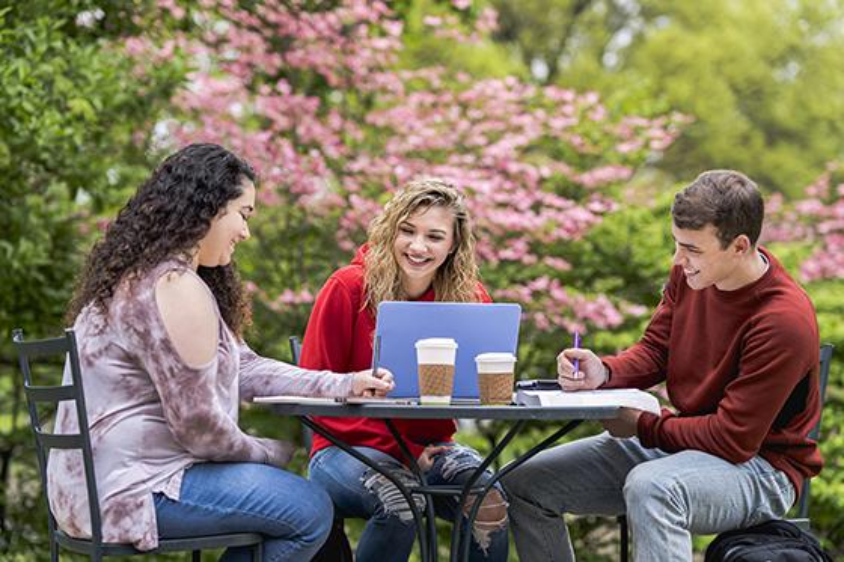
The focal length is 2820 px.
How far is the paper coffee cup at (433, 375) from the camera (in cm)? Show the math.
Opposite edges: (436, 337), (436, 404)
Physical span ≈ 14.6 cm
Span in the image = 404 - 337 = 67 px
Distance from the camera = focal length * physical span / span in the image = 2820 * 14.6 / 67 = 614.5 cm
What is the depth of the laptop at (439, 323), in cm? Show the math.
Opposite edges: (377, 350), (517, 350)
Physical span ≈ 32.0 cm
Span in the image = 517 - 377 = 140 px
Distance from the camera = focal length * physical span / span in the image = 2820 * 32.0 / 140 = 644.6 cm
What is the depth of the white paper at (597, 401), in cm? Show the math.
Opposite edges: (517, 394), (659, 401)
Physical span ≈ 32.6 cm
Span in the image = sqrt((659 - 517)^2 + (401 - 394)^2) = 142 px
Distance from the camera = focal length * physical span / span in the image = 2820 * 32.6 / 142 = 647.4 cm
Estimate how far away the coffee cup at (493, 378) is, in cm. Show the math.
Opposite edges: (496, 352), (496, 405)
Physical span ≈ 11.6 cm
Span in the image = 405 - 352 = 53 px
Distance from the camera = focal length * physical span / span in the image = 2820 * 11.6 / 53 = 617.2 cm
